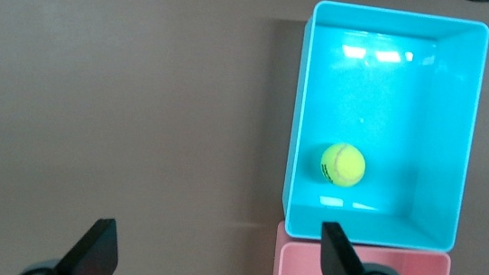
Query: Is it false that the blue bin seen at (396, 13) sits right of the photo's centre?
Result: No.
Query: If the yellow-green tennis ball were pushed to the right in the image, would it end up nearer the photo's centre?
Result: No.
